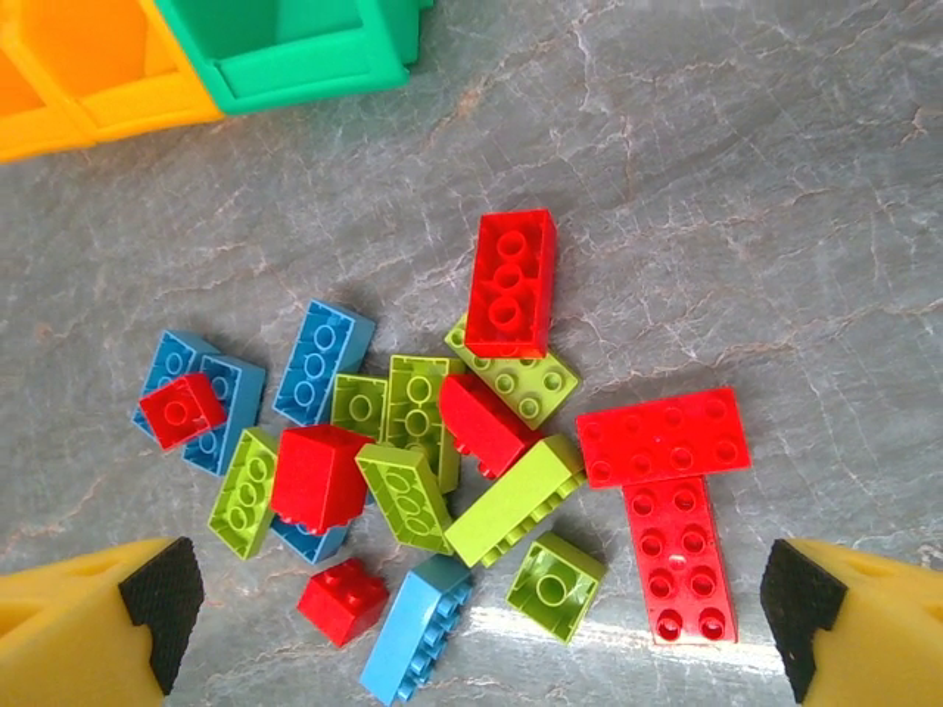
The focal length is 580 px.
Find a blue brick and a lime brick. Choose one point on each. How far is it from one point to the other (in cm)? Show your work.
Blue brick: at (436, 588), depth ≈ 25.8 cm
Lime brick: at (548, 475), depth ≈ 23.7 cm
Difference across the image ≈ 7.3 cm
Depth difference = 25.8 - 23.7 = 2.1 cm
Straight-line distance = sqrt(difference across the image^2 + depth difference^2) = sqrt(7.3^2 + 2.1^2) = 7.6 cm
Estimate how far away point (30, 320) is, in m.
0.449
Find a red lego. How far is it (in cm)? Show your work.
Location: (512, 279)
Edges: (506, 357), (515, 213)
Size in pixels = sqrt((515 - 506)^2 + (357 - 213)^2) = 144 px
Real size ≈ 6.6 cm
Distance = focal length * real size / size in pixels = 580 * 6.6 / 144 = 26.6 cm
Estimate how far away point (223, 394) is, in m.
0.335
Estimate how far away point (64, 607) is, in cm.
6.7
